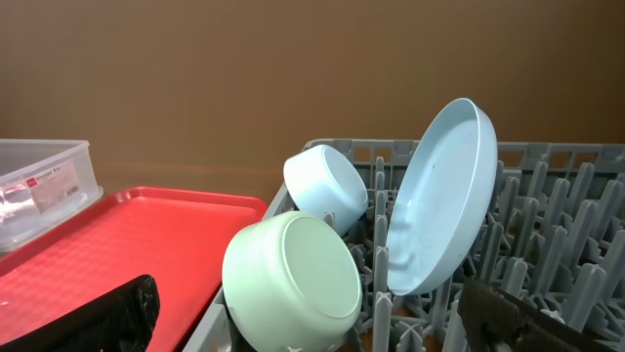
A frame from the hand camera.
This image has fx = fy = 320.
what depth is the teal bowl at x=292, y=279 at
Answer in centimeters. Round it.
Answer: 21 cm
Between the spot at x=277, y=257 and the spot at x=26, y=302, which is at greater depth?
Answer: The spot at x=26, y=302
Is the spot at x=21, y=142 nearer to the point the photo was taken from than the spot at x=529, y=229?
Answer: No
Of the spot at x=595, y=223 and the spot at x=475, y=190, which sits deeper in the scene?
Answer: The spot at x=595, y=223
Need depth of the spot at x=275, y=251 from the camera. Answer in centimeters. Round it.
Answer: 22 cm
